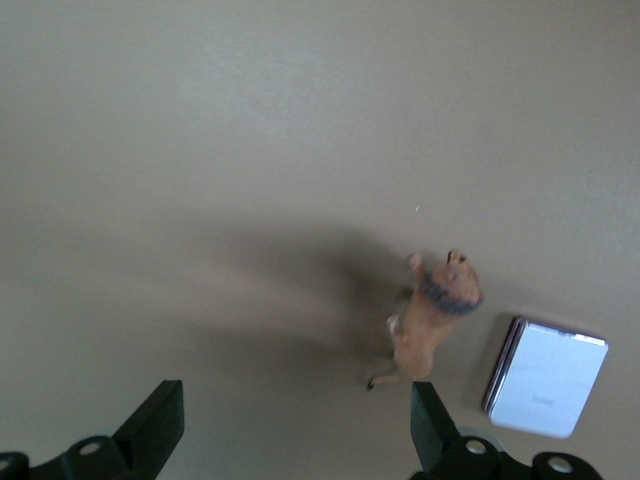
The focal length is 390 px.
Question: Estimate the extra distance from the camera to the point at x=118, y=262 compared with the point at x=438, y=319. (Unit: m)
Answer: Depth difference is 0.039 m.

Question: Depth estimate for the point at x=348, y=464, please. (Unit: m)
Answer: About 0.323 m from the camera.

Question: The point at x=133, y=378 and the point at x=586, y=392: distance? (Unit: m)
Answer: Approximately 0.362 m.

